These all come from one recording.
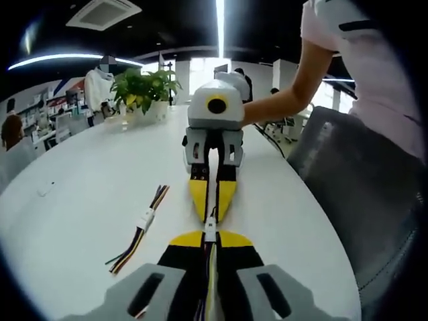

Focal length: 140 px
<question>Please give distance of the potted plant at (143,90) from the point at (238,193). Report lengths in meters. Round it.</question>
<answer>Approx. 0.62 meters</answer>
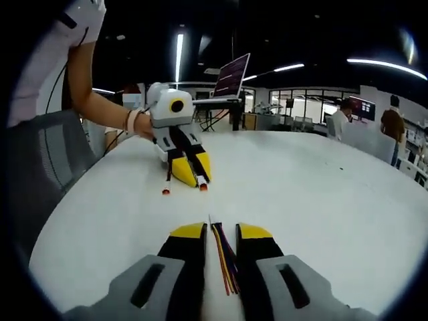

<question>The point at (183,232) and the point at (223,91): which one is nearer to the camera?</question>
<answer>The point at (183,232)</answer>
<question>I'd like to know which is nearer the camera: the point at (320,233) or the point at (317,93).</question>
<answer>The point at (320,233)</answer>
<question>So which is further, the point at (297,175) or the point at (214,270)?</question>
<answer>The point at (297,175)</answer>
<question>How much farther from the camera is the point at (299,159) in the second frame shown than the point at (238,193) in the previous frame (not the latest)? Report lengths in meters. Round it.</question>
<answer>0.10 meters</answer>
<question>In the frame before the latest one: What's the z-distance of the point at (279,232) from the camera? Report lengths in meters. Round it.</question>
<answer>Approx. 0.14 meters</answer>
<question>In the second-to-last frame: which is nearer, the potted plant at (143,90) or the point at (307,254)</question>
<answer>The point at (307,254)</answer>
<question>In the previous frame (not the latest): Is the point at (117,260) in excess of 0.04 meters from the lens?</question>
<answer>Yes</answer>
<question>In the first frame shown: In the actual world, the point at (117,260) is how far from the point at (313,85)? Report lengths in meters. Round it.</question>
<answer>Approx. 0.49 meters</answer>
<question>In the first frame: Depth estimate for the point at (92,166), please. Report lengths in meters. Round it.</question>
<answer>Approx. 0.26 meters</answer>
